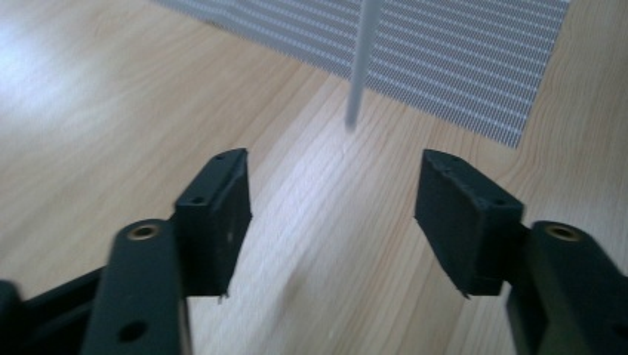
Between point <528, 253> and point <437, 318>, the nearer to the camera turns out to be point <528, 253>.
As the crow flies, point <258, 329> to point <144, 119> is 14.2 centimeters.
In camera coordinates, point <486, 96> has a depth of 19.8 centimeters.
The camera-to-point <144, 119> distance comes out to 19.7 centimeters.
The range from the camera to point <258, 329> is 14.0 centimeters.
